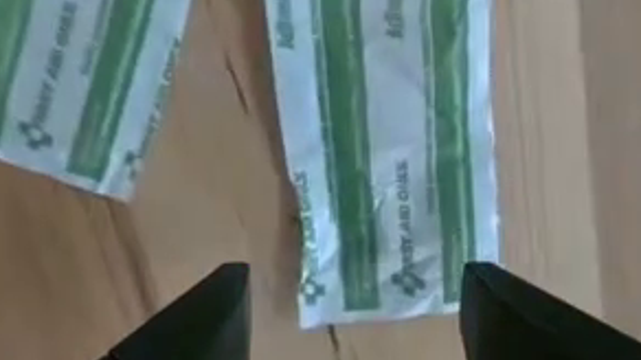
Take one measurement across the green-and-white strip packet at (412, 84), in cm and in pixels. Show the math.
Actual size ≈ 4.0 cm
Endpoints: (278, 93), (488, 80)
Size in pixels = √((488 - 278)² + (93 - 80)²) = 210 px
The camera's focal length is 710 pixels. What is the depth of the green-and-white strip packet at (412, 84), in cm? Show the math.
Depth = focal length · actual size / size in pixels = 710 · 4.0 / 210 = 13.5 cm
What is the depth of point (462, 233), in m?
0.14
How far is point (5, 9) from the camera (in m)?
0.12
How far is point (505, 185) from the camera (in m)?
0.14
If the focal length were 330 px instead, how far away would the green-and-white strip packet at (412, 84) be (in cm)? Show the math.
Depth = focal length · actual size / size in pixels = 330 · 4.0 / 210 = 6.3 cm
